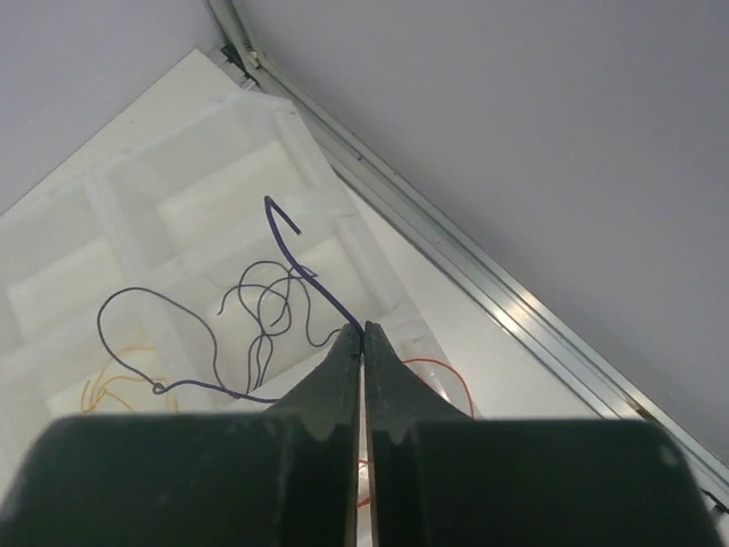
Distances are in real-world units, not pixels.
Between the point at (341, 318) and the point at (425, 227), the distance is 13.7 centimeters.
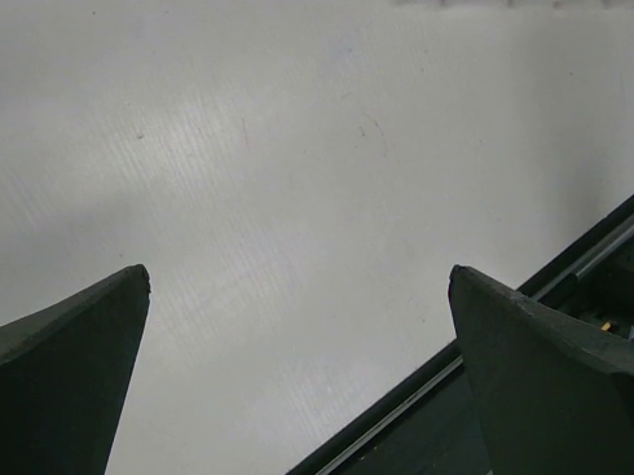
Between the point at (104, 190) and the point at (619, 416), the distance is 32.6 centimeters.
